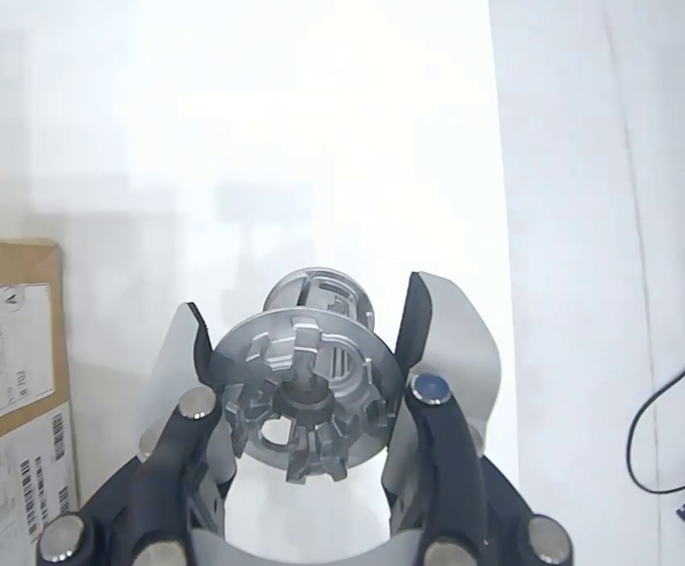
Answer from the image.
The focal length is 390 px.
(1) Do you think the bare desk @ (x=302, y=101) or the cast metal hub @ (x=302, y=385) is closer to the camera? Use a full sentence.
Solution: Checking the bare desk @ (x=302, y=101) against the cast metal hub @ (x=302, y=385), the one with less depth is the cast metal hub.
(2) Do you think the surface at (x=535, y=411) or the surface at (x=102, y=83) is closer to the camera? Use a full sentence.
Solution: Checking the surface at (x=535, y=411) against the surface at (x=102, y=83), the one with less depth is the surface at (x=102, y=83).
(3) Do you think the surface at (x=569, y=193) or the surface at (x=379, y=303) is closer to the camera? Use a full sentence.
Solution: Checking the surface at (x=569, y=193) against the surface at (x=379, y=303), the one with less depth is the surface at (x=379, y=303).
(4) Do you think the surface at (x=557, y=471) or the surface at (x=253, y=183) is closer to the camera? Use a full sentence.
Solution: Checking the surface at (x=557, y=471) against the surface at (x=253, y=183), the one with less depth is the surface at (x=253, y=183).
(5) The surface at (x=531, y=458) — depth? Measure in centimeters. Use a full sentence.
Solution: From the viewpoint of this photo, the surface at (x=531, y=458) is 81.1 cm away.
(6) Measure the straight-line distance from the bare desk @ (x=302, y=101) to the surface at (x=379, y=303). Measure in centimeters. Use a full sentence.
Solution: The Euclidean distance from the bare desk @ (x=302, y=101) to the surface at (x=379, y=303) measures 13.8 cm.
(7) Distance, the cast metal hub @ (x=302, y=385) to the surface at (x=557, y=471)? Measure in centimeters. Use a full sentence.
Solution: The actual distance between the cast metal hub @ (x=302, y=385) and the surface at (x=557, y=471) is close to 90.5 cm.
